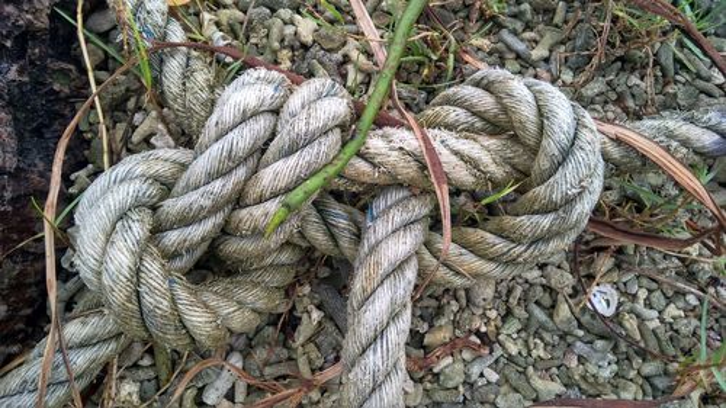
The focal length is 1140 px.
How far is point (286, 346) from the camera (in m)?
0.82
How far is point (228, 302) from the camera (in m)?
0.76
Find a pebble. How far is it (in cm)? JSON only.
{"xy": [222, 381], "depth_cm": 80.0}
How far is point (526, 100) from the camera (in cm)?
75.5
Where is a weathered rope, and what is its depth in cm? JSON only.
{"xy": [382, 301], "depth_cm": 72.8}
